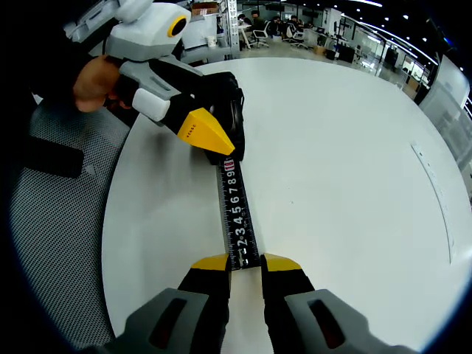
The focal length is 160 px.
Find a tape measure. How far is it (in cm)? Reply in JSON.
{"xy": [241, 246], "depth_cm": 11.7}
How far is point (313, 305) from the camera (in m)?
0.045
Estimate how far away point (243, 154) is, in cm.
16.9
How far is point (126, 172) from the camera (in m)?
0.186
